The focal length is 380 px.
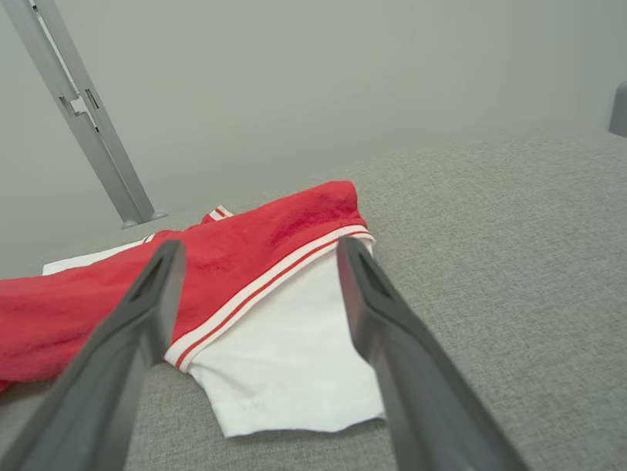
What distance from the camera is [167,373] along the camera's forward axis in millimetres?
234

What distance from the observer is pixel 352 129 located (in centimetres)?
72.4

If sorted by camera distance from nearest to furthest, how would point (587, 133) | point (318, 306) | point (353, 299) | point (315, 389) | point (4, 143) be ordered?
1. point (353, 299)
2. point (315, 389)
3. point (318, 306)
4. point (587, 133)
5. point (4, 143)

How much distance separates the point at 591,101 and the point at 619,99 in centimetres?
5.3

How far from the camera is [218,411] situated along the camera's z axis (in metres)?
0.197

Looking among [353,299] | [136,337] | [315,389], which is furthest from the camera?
[315,389]

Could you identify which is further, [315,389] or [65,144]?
[65,144]

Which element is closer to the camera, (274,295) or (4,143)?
(274,295)

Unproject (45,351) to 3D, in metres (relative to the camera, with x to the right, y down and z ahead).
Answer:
(-0.171, 0.076, 0.221)

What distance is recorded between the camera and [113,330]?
0.072 meters

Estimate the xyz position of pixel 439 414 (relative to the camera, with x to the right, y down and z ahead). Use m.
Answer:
(0.020, 0.029, 0.067)

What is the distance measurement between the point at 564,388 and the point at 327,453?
115 mm

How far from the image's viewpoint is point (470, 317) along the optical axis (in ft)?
0.781

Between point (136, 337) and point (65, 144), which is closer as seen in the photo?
point (136, 337)

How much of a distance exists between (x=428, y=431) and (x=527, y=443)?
15.1 centimetres

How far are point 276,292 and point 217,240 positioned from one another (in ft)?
0.201

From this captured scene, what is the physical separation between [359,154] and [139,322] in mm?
708

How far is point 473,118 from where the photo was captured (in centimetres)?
75.6

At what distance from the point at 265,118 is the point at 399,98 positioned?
0.242 meters

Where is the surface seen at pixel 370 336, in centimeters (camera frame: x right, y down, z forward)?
(1.2, 2.2, 8.7)

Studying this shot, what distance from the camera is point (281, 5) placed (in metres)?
0.590

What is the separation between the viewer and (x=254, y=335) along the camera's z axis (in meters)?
0.229

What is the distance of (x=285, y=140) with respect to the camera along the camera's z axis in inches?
27.92
